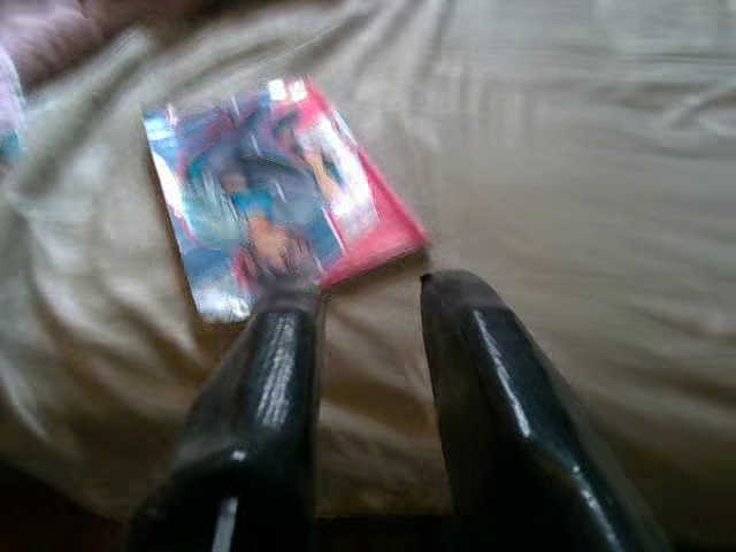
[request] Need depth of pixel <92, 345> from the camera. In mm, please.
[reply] 280
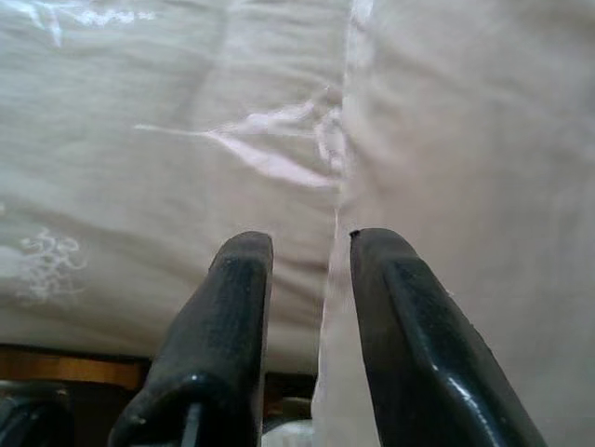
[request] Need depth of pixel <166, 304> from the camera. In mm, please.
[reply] 266
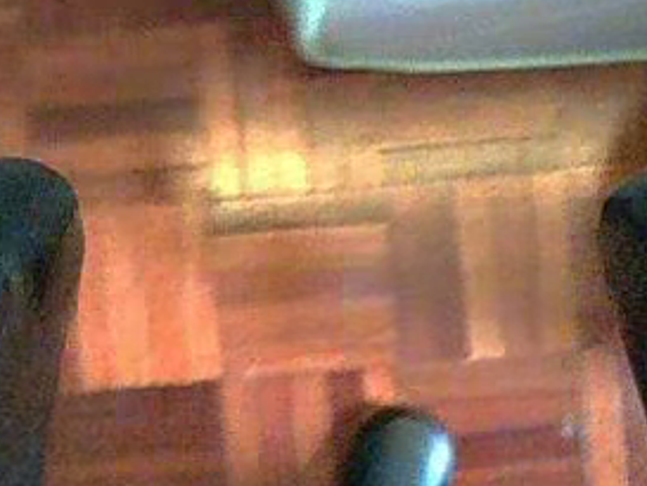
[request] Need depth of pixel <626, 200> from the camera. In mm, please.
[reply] 100
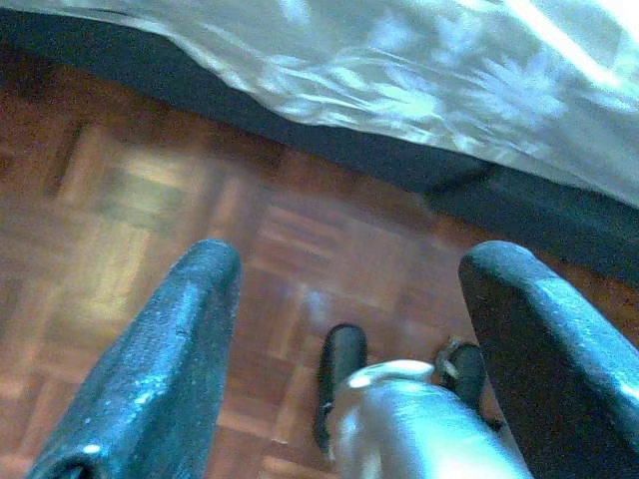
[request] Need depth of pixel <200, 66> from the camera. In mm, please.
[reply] 414
